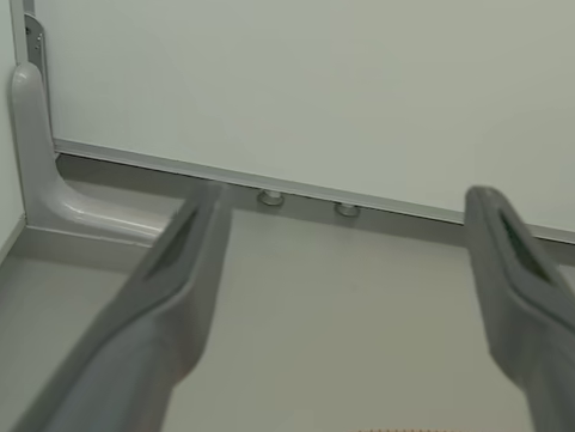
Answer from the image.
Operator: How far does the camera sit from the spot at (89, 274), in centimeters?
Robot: ~69.7 centimeters
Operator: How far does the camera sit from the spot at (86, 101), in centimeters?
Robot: ~68.9 centimeters
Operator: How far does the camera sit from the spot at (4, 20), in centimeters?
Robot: ~48.7 centimeters
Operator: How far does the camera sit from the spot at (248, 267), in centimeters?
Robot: ~74.2 centimeters
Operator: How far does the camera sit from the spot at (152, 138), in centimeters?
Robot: ~71.9 centimeters
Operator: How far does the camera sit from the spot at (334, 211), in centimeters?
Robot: ~85.2 centimeters
